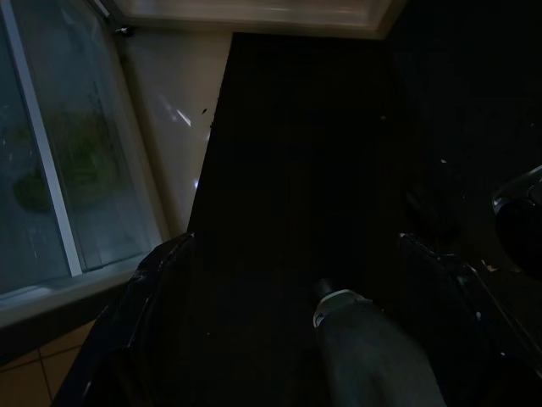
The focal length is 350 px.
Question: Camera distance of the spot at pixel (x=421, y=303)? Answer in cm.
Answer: Looks like 9.3 centimetres.

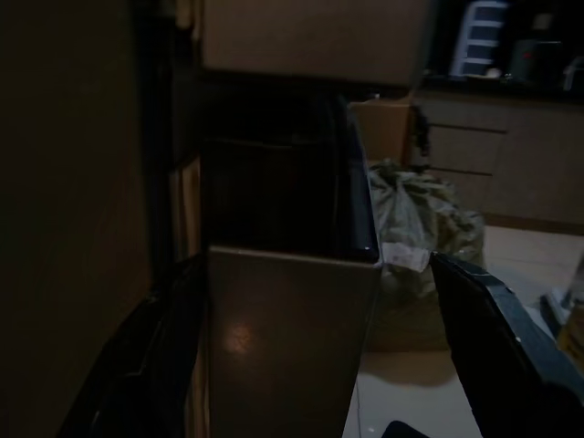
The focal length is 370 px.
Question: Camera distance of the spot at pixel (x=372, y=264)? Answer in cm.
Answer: Looks like 9.0 centimetres.

